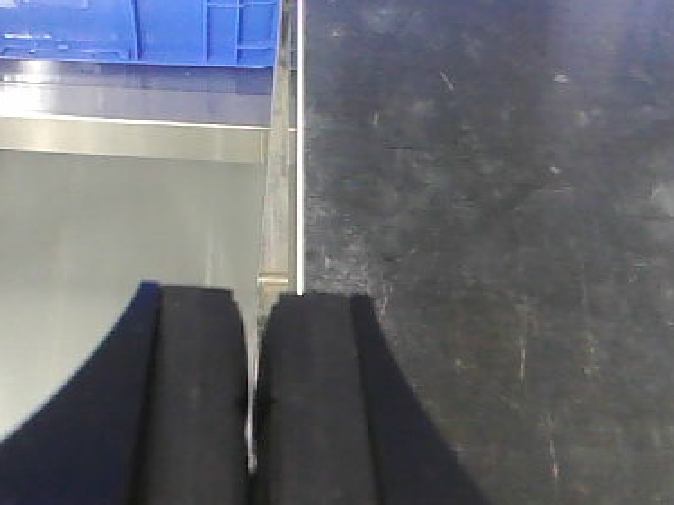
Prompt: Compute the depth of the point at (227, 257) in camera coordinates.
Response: 1.178 metres

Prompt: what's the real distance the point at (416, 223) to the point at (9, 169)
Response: 1.040 metres

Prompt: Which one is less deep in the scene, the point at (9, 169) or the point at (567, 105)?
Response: the point at (567, 105)

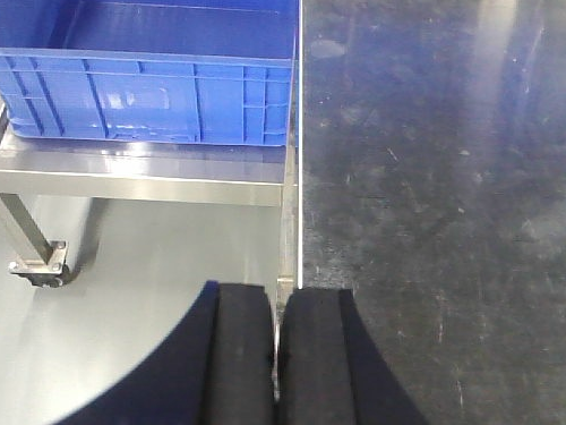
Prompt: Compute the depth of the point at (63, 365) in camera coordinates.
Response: 1.040 metres

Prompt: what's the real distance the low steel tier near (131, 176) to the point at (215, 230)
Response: 0.449 metres

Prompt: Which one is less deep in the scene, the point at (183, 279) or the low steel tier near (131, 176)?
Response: the low steel tier near (131, 176)

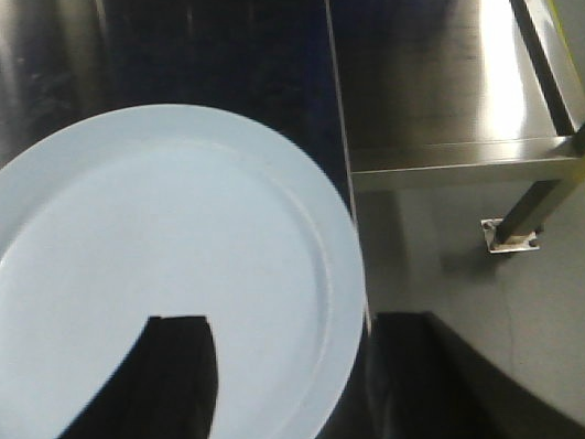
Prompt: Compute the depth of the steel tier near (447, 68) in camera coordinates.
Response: 0.847 metres

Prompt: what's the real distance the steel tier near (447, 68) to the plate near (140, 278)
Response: 0.719 metres

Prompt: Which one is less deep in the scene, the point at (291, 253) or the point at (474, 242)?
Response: the point at (291, 253)

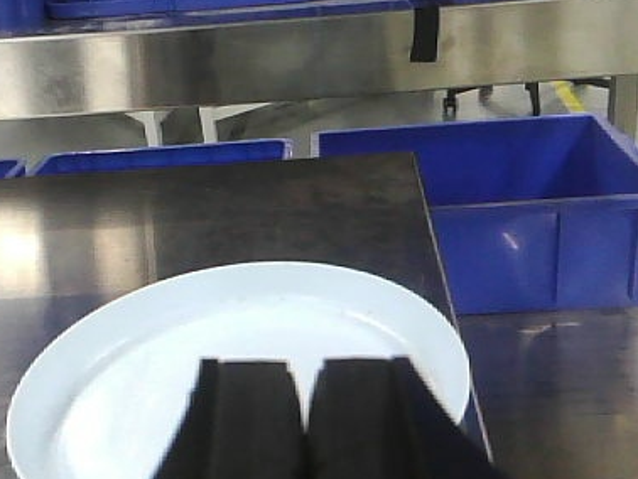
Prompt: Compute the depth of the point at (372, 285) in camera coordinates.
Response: 0.406 metres

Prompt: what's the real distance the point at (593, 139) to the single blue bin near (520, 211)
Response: 0.229 metres

